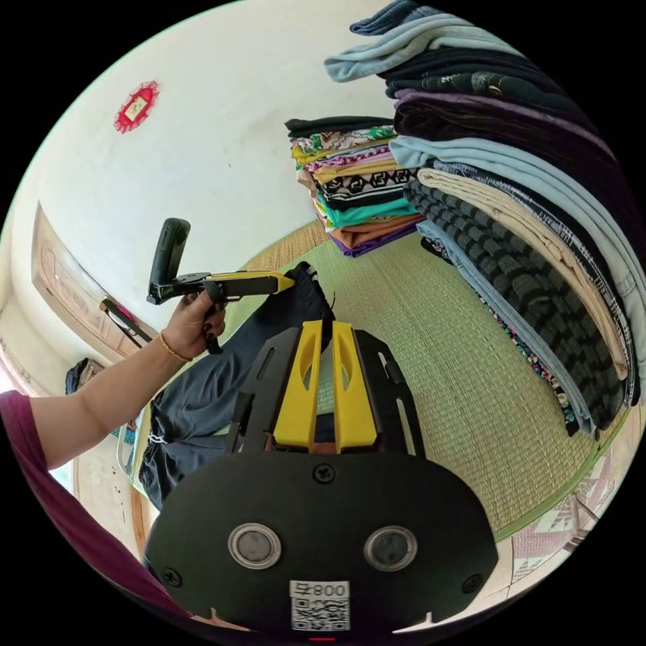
> Find the real distance, not the image one, between point (360, 235) and point (385, 301).
Options: 24.7 cm | 48.0 cm
24.7 cm
> Point (177, 391) closer than 100 cm to the lens?
Options: Yes | No
Yes
> Tell me the distance from the camera to point (210, 426).
Options: 45.1 cm | 20.8 cm
45.1 cm
